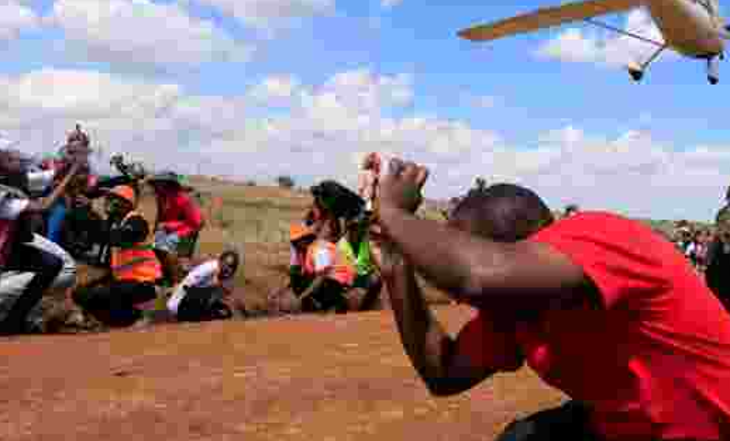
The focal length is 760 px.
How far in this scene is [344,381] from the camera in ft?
18.7

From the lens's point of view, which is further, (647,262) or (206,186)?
(206,186)

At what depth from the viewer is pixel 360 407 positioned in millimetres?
4990

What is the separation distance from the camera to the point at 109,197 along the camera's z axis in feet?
30.3

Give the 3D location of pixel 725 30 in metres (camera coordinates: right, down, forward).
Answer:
(10.86, -5.70, 21.44)

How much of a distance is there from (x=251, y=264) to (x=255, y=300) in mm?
2094

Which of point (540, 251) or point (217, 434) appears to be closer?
point (540, 251)

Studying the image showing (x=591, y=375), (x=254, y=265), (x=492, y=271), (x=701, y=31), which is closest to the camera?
(x=492, y=271)

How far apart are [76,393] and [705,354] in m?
4.33

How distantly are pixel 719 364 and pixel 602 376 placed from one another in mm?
320

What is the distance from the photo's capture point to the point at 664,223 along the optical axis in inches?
2692

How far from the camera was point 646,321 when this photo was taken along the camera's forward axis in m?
1.96

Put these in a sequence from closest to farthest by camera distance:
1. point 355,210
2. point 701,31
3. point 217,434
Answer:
point 217,434, point 355,210, point 701,31

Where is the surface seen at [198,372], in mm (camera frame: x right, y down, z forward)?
(-1183, 1086, 5954)

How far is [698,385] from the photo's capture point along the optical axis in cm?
202

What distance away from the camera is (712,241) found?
4325mm

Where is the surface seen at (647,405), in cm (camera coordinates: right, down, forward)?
(77, 50, 206)

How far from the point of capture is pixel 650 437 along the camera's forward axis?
2.12 meters

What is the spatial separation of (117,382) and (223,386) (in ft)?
2.38

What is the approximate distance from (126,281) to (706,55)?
17811 millimetres

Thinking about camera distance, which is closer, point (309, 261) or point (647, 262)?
point (647, 262)

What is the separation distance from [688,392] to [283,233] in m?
18.2

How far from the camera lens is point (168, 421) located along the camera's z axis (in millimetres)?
4694
